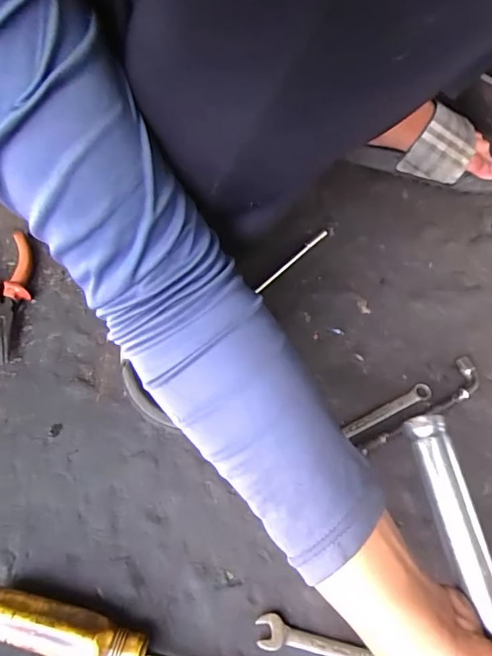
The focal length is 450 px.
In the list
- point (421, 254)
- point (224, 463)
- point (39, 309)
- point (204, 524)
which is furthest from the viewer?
point (421, 254)

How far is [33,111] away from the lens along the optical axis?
190 millimetres

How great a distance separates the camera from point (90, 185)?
213 millimetres

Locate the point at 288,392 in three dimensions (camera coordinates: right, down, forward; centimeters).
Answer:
(2.4, 3.7, 25.7)

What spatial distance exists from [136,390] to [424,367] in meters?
0.275

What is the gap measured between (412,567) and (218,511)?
160 millimetres

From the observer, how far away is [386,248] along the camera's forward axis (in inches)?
21.11

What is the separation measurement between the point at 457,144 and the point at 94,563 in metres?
0.595

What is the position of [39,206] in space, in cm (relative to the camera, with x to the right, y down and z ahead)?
(-10.2, -6.0, 22.5)

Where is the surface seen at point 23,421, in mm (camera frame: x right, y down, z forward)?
(-190, 80, 384)

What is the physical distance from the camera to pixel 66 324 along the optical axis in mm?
449

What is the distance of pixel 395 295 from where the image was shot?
0.495 m

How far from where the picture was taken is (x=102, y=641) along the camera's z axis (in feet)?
0.930

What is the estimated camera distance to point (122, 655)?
0.926ft

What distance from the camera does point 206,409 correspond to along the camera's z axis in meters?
0.250

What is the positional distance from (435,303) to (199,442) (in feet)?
1.103

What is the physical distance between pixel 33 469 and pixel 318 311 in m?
0.299

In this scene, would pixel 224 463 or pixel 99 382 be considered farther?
pixel 99 382

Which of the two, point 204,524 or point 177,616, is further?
point 204,524

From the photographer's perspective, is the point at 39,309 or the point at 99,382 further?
the point at 39,309

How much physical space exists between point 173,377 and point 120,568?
175mm

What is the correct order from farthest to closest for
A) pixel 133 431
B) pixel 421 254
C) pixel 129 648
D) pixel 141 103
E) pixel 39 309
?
pixel 421 254, pixel 39 309, pixel 133 431, pixel 129 648, pixel 141 103

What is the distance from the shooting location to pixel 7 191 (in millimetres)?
227
